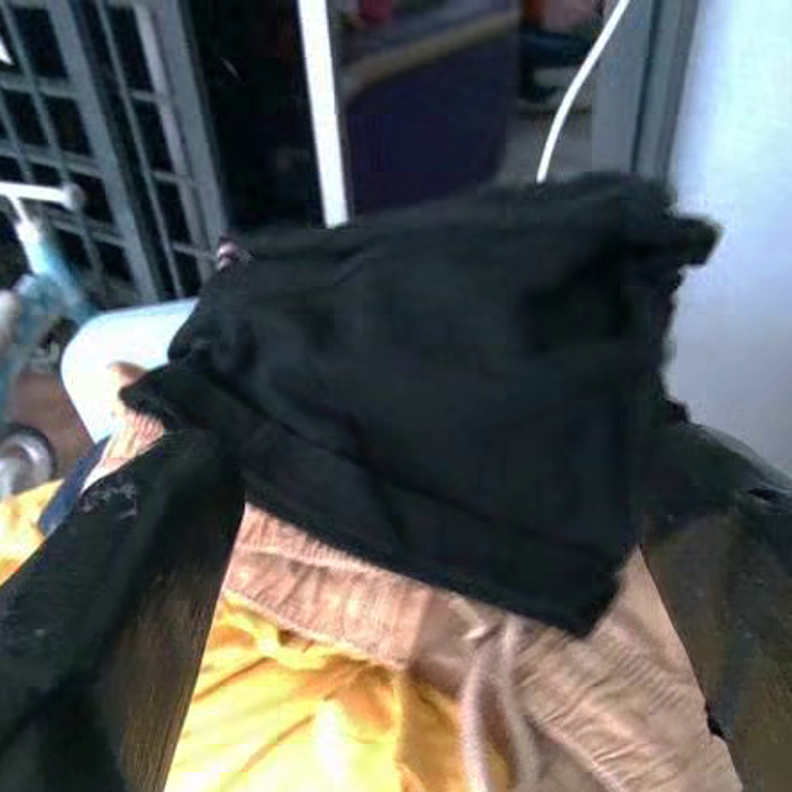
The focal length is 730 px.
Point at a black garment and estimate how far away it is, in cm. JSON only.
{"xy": [429, 383], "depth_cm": 21.1}
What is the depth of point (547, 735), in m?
0.219
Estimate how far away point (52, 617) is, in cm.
6.0
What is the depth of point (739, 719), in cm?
7.7
